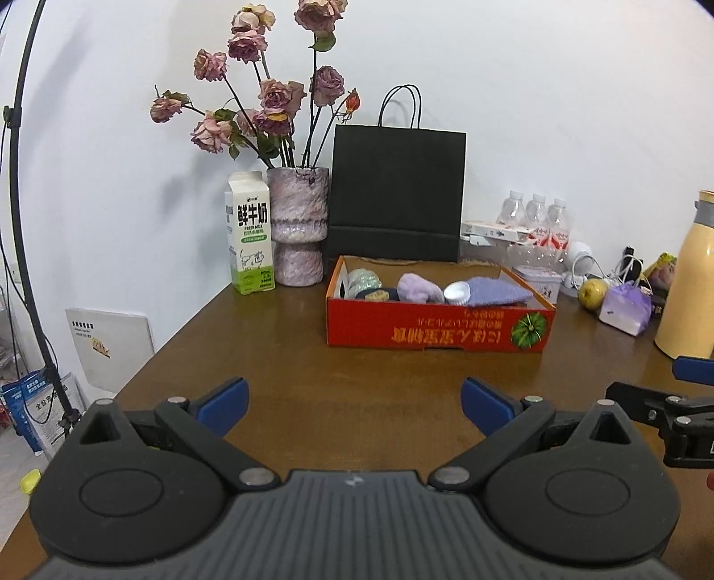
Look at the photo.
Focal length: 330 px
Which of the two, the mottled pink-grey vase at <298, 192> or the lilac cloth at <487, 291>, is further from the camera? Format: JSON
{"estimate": "mottled pink-grey vase"}
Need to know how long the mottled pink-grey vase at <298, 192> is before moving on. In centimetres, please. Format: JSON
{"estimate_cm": 23.4}
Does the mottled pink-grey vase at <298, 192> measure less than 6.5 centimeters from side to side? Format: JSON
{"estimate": false}
